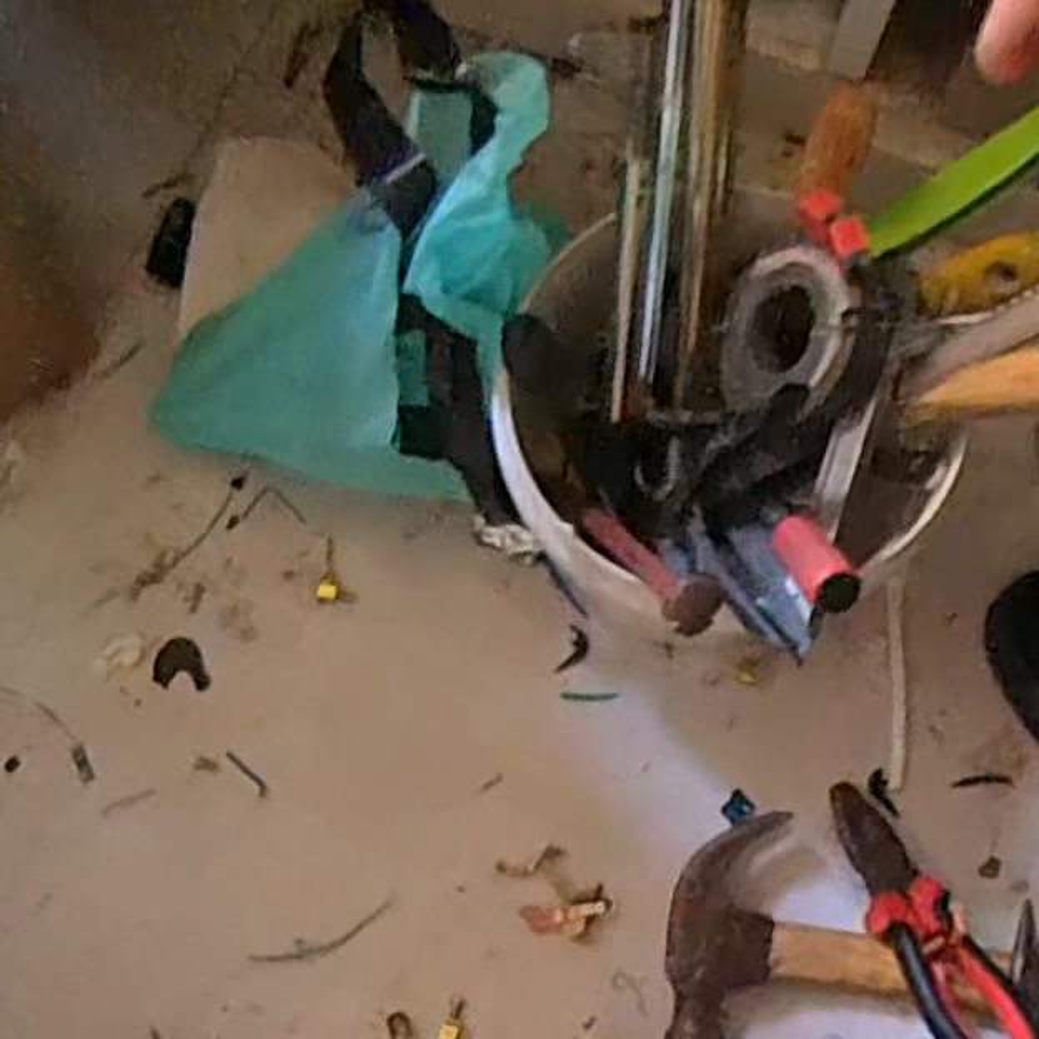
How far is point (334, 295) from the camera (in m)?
0.531
